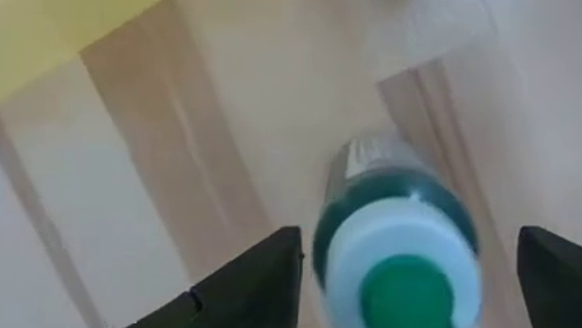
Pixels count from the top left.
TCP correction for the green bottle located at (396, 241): Left: 0.5cm, up: 1.4cm
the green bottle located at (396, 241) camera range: 8.3cm
